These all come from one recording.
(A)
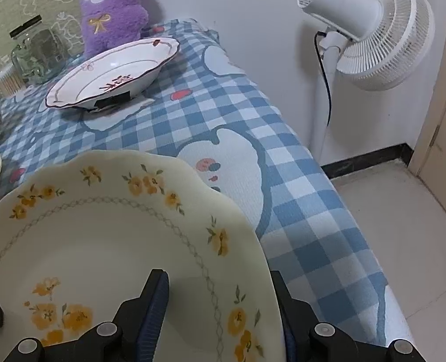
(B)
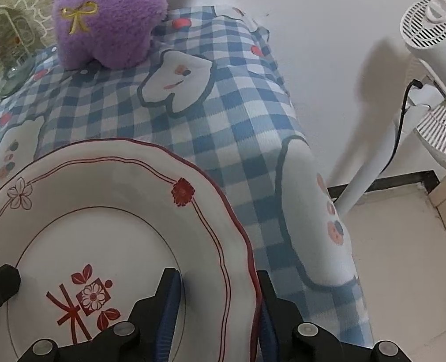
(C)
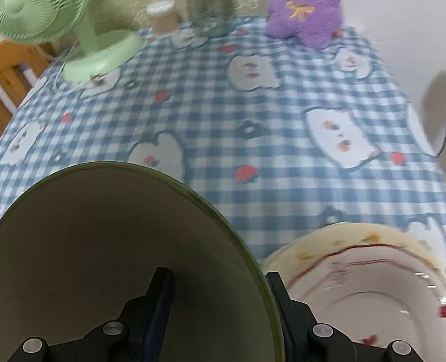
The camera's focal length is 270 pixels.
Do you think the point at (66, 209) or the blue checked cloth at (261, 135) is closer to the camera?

The point at (66, 209) sits closer.

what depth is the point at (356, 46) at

Roughly 43.0 cm from the viewpoint.

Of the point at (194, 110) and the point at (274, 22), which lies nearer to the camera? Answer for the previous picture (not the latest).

The point at (194, 110) is in front.

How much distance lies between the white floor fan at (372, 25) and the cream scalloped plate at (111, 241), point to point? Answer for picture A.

I'd say 56.2 cm.

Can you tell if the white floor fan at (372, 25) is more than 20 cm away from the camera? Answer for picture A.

Yes

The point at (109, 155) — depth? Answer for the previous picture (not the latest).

14.0 cm or so.

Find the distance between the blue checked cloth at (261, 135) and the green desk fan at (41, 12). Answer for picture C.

Looks like 36.6 cm.

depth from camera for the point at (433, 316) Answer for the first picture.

Depth: 63.2 cm.

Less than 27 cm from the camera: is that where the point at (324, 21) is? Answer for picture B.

No

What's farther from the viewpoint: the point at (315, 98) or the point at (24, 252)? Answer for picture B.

the point at (315, 98)

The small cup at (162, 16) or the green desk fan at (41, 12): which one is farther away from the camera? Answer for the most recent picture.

The small cup, I'd say.

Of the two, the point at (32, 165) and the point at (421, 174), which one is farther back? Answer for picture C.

Probably the point at (32, 165).

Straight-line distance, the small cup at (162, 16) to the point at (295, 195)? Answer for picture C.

About 41.0 cm.

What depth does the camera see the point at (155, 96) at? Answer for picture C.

Roughly 37.4 cm from the viewpoint.

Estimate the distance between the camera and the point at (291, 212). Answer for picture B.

Around 15.4 cm.

